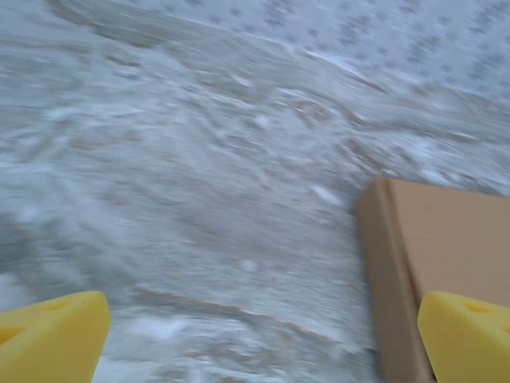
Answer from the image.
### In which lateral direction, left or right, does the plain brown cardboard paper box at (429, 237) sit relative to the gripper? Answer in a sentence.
Horizontally, the plain brown cardboard paper box at (429, 237) is offset from the gripper to the right.

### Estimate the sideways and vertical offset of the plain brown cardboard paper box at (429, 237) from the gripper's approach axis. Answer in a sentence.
Move the gripper 13.4 cm to the right and 6.8 cm down.

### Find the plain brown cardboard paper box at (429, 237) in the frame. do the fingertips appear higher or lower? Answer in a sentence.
In the frame, the fingertips appear lower than the plain brown cardboard paper box at (429, 237).

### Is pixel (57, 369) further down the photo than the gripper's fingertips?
Yes.

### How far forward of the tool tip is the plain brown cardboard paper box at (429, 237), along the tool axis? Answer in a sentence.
The gripper's remaining advance to be level with the plain brown cardboard paper box at (429, 237) is 14.2 cm.

